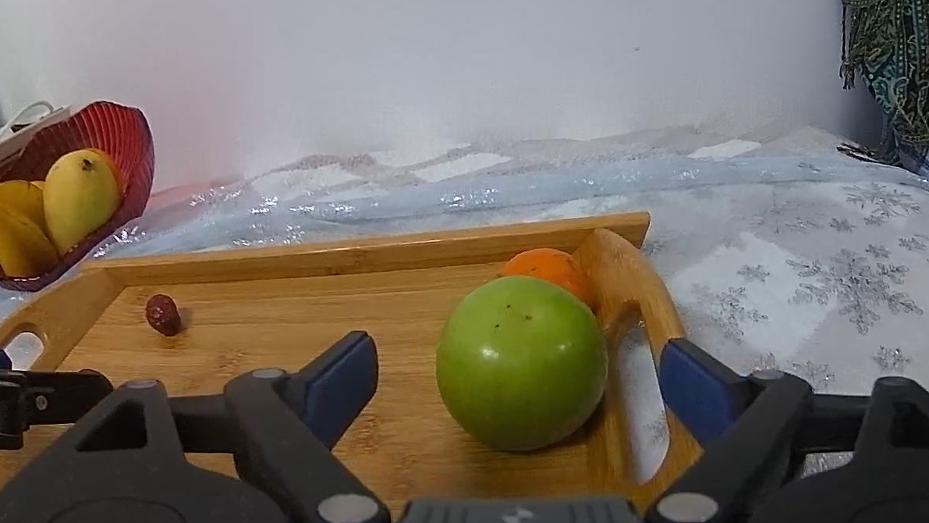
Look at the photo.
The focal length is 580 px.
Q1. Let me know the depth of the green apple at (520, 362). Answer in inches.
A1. 6.7 in

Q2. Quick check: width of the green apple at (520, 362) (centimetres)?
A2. 5.6 cm

